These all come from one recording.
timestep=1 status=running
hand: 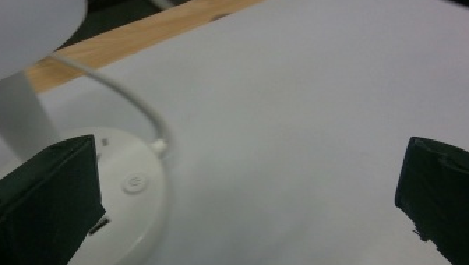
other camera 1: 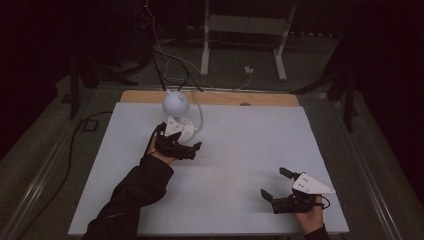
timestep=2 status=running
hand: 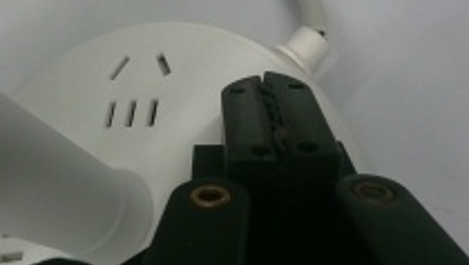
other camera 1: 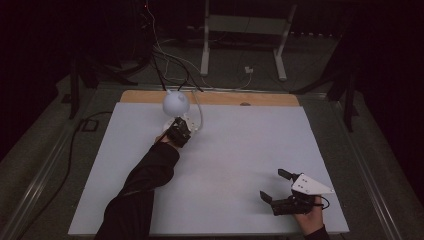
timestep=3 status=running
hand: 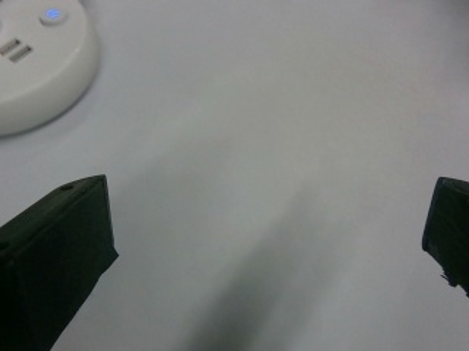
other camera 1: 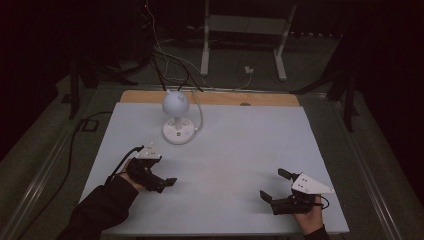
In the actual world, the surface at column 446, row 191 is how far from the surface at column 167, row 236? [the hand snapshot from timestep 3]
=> 0.129 meters
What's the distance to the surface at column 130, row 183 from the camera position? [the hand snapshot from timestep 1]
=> 0.191 meters
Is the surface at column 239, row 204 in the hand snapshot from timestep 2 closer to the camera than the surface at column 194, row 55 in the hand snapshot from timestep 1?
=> Yes
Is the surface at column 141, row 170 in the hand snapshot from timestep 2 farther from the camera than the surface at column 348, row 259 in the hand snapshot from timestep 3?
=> No
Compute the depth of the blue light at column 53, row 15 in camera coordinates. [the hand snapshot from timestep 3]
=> 0.193 meters
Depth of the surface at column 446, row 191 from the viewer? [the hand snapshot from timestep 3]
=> 0.079 meters
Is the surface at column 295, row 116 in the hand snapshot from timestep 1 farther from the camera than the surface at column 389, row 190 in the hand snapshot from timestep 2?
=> Yes
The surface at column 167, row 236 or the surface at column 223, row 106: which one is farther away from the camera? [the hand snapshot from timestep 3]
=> The surface at column 223, row 106
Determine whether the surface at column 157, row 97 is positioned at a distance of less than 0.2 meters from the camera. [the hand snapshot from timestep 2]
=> Yes
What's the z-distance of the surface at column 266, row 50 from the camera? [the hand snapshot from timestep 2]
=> 0.124 meters
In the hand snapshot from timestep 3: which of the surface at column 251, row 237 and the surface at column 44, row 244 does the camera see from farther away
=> The surface at column 251, row 237
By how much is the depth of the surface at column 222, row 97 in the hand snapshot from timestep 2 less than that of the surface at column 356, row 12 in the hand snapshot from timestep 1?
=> 0.312 meters
